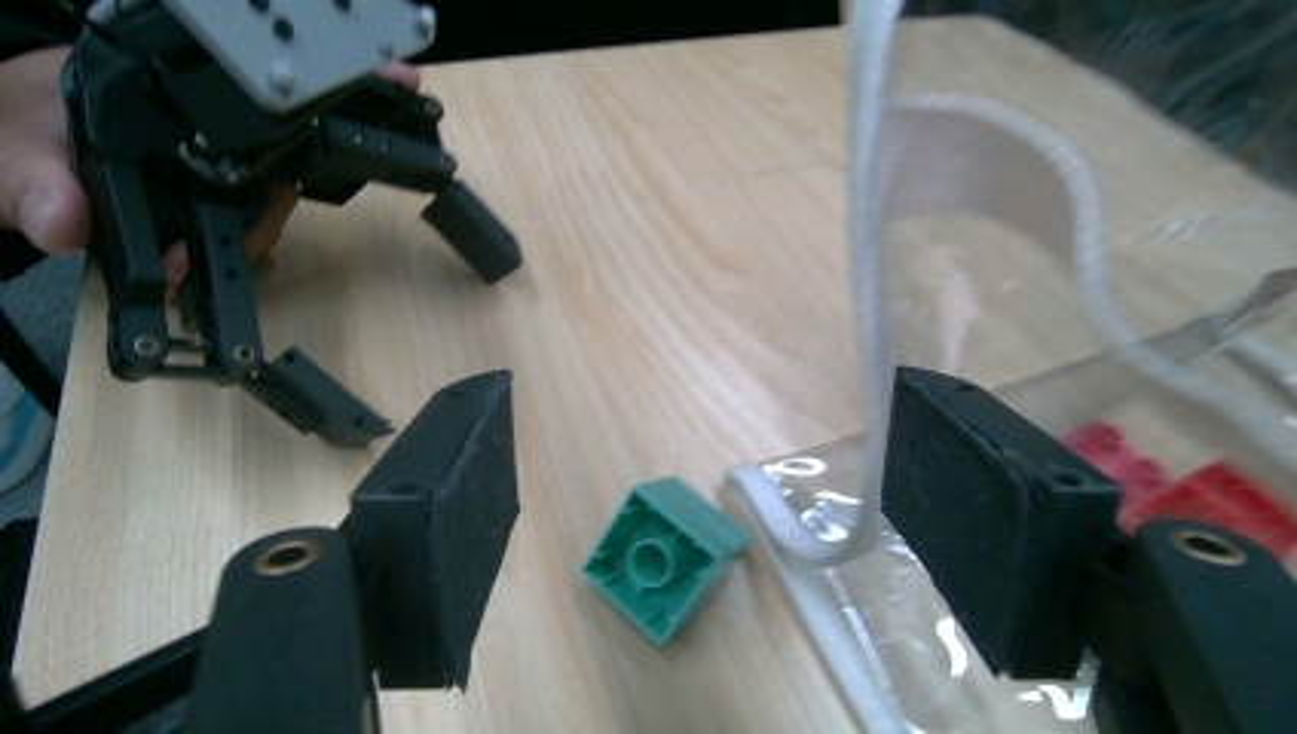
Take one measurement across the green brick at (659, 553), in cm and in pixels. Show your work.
Actual span ≈ 3.9 cm
Endpoints: (615, 608), (702, 502)
Apparent span = √((702 - 615)² + (608 - 502)²) = 137 px
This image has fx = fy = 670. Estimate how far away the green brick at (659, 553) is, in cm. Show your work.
Depth = focal length × actual span / apparent span = 670 × 3.9 / 137 = 19.1 cm
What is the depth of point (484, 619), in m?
0.188
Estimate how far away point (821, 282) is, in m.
0.295
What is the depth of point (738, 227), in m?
0.315
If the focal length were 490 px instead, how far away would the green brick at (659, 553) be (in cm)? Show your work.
Depth = focal length × actual span / apparent span = 490 × 3.9 / 137 = 13.9 cm
